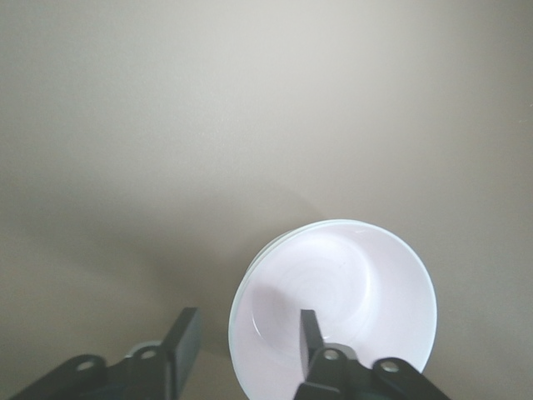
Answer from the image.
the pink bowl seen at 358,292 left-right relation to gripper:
Right.
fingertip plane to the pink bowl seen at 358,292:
2.0in.
